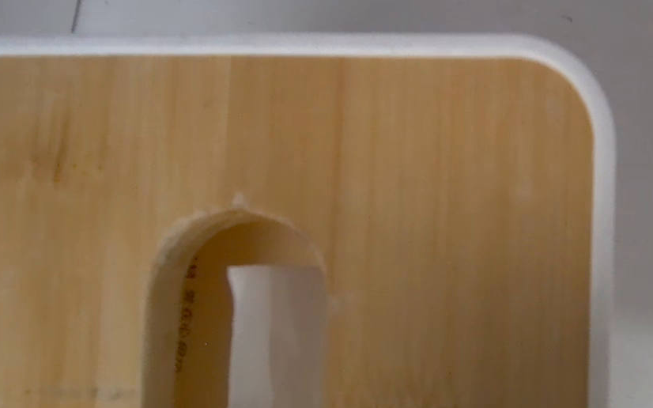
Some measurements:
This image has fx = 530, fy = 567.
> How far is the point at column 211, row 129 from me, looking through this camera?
10.2 cm
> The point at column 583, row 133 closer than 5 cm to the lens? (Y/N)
N
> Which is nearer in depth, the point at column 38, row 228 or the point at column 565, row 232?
The point at column 565, row 232
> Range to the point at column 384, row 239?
8.7 cm
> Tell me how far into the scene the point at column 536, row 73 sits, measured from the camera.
8.4 cm
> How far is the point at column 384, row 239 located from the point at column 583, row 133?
3.6 cm
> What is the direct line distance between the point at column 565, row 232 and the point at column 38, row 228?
8.9 cm
